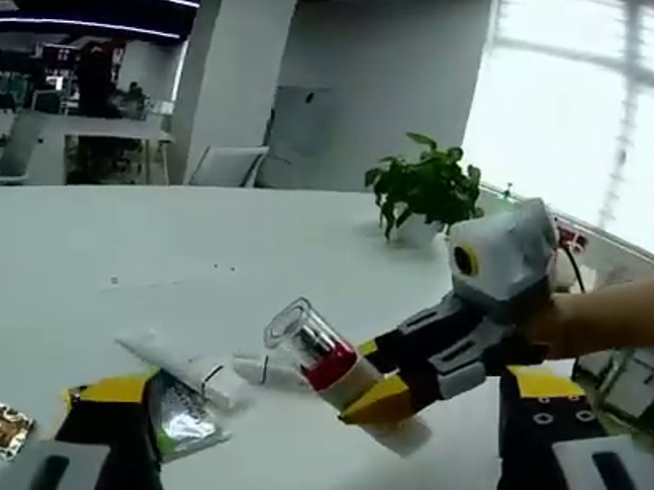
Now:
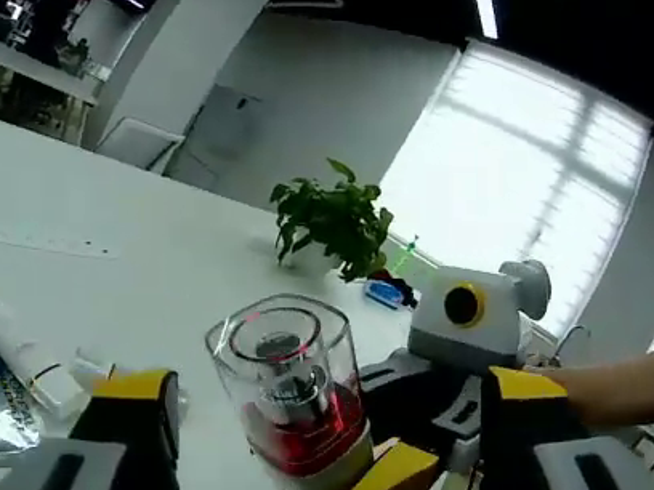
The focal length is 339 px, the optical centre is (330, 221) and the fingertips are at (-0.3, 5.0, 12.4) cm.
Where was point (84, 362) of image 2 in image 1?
[242, 360]
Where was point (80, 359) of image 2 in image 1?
[239, 358]
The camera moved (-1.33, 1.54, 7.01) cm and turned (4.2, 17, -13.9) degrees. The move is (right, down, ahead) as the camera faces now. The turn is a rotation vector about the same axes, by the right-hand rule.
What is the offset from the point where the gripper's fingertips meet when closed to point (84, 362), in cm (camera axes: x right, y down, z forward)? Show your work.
Same point in image 1: (242, 360)
Lens distortion: too large to triangulate
Estimated depth ≈ 23.2 cm
Right of the camera ≈ -23.0 cm
Down from the camera ≈ 13.2 cm
From the fingertips = (right, down, depth) - fingertips = (-23.0, 13.2, 23.2) - (-0.3, 5.0, 12.4) = (-22.7, 8.2, 10.8) cm
Would closing now pinch that exact spot? no
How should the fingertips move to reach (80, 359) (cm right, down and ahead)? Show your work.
Same point in image 1: (239, 358)
Lens distortion: too large to triangulate
Estimated depth ≈ 23.2 cm
Right of the camera ≈ -23.3 cm
Down from the camera ≈ 12.9 cm
From the fingertips = (right, down, depth) - fingertips = (-23.3, 12.9, 23.2) - (-0.3, 5.0, 12.4) = (-23.0, 7.9, 10.8) cm
Would closing now pinch that exact spot? no
